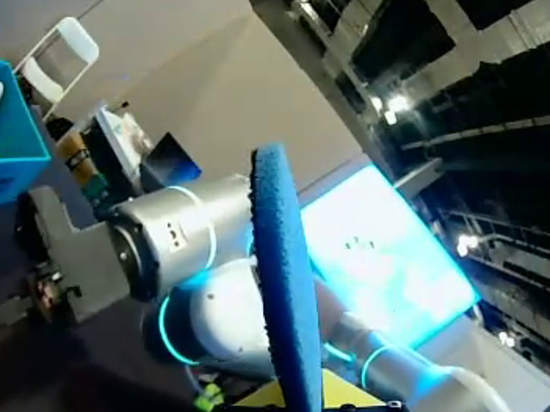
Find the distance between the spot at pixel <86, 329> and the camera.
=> Depth: 57.8 cm.
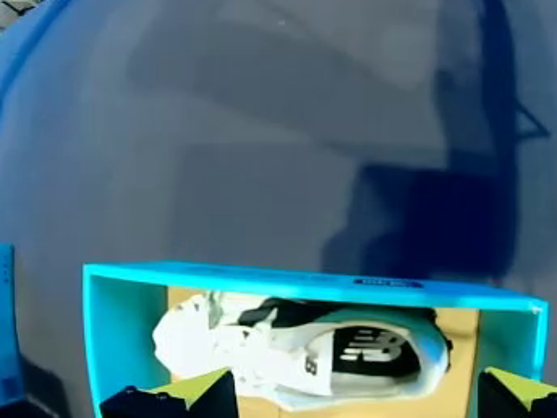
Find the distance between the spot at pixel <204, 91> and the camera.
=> Depth: 42.8 cm.
